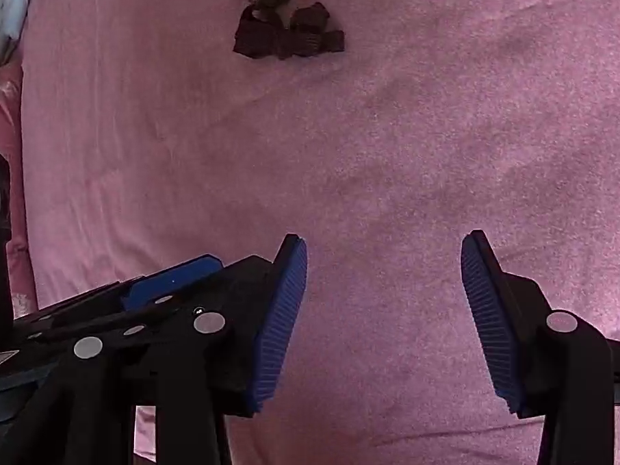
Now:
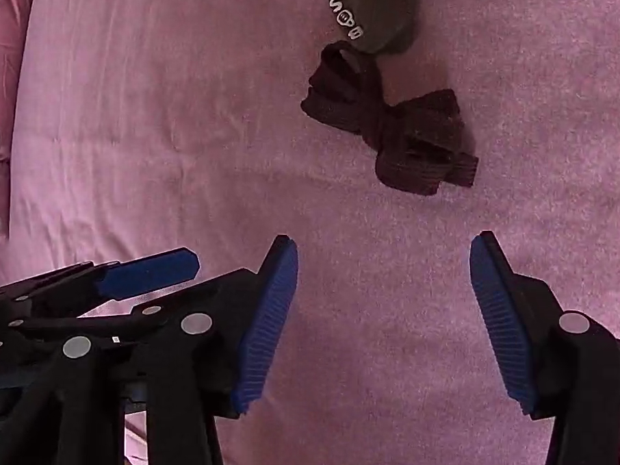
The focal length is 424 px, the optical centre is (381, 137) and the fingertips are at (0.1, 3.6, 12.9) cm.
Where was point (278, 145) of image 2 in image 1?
[228, 91]
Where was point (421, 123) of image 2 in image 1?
[301, 21]
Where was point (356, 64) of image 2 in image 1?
[263, 16]
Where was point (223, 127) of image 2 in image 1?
[191, 103]
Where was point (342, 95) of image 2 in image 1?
[255, 31]
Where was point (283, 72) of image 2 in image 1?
[222, 47]
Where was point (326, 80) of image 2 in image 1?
[244, 26]
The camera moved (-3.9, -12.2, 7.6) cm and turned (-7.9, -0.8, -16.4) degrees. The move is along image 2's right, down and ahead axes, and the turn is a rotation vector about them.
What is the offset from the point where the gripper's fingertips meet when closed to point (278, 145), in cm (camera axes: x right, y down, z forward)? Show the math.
Same point in image 1: (228, 91)
Lens distortion: small
Corrected for the turn = (228, 91) rotated by (7.9, 0.8, 16.4) degrees = (258, -10)
Disparity in y = -10 − 145 = -155 px
Pixels from centre = -10 − 137 = -147 px
Depth = (focal length × move down − pixels from centre × move ahead) ÷ disparity = (424 × (-12.2) − (-147) × 7.6) ÷ (-155) = (-5172.8 − (-1117.2)) ÷ (-155) = -4055.6 ÷ (-155) = 26.2 cm
Right of the camera = (x − centre x) × depth ÷ focal length = (278 − 381) × 26.2 ÷ 424 = -6.4 cm
Down from the camera = (y − centre y) × depth ÷ focal length = (145 − 137) × 26.2 ÷ 424 = 0.5 cm
From the fingertips = (right, down, depth) − fingertips = (-6.4, 0.5, 26.2) − (0.1, 3.6, 12.9) = (-6.5, -3.1, 13.3) cm
Between the fingers? no
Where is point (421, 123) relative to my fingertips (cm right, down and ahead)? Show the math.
Same point in image 1: (301, 21)
Lens distortion: small
Corrected for the turn = (301, 21) rotated by (7.9, 0.8, 16.4) degrees = (349, -62)
Disparity in y = -62 − 123 = -185 px
Pixels from centre = -62 − 137 = -199 px
Depth = (focal length × move down − pixels from centre × move ahead) ÷ disparity = (424 × (-12.2) − (-199) × 7.6) ÷ (-185) = (-5172.8 − (-1512.4)) ÷ (-185) = -3660.4 ÷ (-185) = 19.8 cm
Right of the camera = (x − centre x) × depth ÷ focal length = (421 − 381) × 19.8 ÷ 424 = 1.9 cm
Down from the camera = (y − centre y) × depth ÷ focal length = (123 − 137) × 19.8 ÷ 424 = -0.7 cm
From the fingertips = (right, down, depth) − fingertips = (1.9, -0.7, 19.8) − (0.1, 3.6, 12.9) = (1.8, -4.3, 6.9) cm
Between the fingers? no
